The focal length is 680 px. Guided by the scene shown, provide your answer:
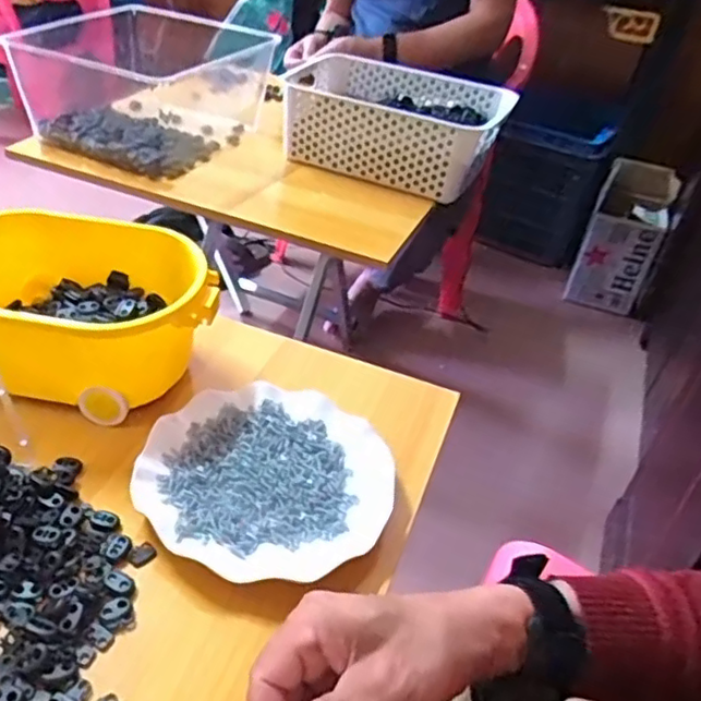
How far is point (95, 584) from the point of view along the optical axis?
416 millimetres

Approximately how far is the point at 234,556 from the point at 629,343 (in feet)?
5.042

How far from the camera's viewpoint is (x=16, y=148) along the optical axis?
971 millimetres

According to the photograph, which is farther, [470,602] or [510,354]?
[510,354]

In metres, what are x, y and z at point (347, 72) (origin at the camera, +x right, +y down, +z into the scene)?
(-0.012, -0.446, 1.116)

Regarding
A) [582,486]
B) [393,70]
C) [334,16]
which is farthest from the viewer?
[334,16]

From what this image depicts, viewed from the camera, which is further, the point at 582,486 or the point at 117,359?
the point at 582,486

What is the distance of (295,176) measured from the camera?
39.78 inches

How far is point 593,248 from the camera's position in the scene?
1.774 metres

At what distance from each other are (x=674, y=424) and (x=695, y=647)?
0.637 metres

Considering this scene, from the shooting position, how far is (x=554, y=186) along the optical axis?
1.848m

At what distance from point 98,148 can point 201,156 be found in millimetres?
150

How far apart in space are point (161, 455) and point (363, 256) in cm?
42.0

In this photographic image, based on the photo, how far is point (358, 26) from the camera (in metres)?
1.558

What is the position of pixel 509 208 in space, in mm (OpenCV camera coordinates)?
(402, -369, 1870)

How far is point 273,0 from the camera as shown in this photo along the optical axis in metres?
1.910

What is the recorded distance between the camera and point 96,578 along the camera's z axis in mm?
422

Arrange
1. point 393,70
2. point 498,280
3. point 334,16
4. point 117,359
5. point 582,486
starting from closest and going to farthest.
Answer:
point 117,359 → point 393,70 → point 582,486 → point 334,16 → point 498,280

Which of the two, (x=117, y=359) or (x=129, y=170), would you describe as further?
(x=129, y=170)

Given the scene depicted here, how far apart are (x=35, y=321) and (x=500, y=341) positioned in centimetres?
134.8

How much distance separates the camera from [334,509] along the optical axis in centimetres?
49.2

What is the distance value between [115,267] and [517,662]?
1.517ft

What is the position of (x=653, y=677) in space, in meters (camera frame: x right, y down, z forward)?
(0.156, 0.173, 0.383)
